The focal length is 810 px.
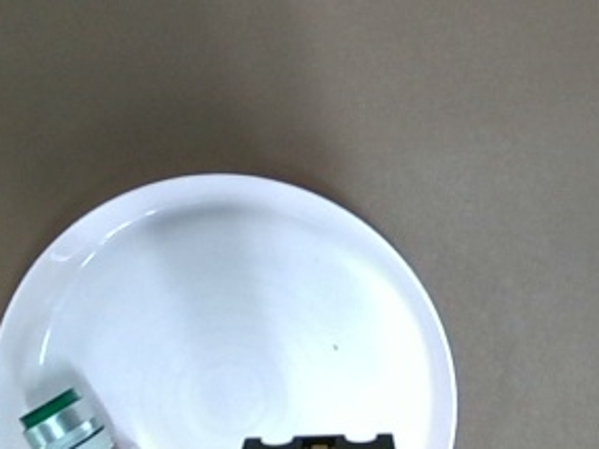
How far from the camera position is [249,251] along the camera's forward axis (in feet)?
1.080

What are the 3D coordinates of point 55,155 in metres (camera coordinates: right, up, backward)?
(-0.097, 0.027, -0.337)

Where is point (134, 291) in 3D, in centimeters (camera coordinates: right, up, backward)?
(-6.6, -2.7, -33.3)

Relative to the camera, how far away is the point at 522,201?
1.070 feet

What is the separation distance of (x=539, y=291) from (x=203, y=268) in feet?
0.453

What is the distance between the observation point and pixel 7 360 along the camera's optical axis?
1.072 feet

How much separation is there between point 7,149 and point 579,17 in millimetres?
236

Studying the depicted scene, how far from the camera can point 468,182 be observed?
0.327m

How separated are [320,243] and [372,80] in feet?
0.226

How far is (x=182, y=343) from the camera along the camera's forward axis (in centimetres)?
33.3

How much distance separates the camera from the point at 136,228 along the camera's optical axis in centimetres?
32.7

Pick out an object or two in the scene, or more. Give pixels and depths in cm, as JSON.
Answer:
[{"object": "plate", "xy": [268, 310], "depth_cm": 33.0}]

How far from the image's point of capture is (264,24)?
0.330m

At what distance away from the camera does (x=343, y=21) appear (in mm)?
328

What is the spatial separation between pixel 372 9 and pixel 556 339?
0.507 ft
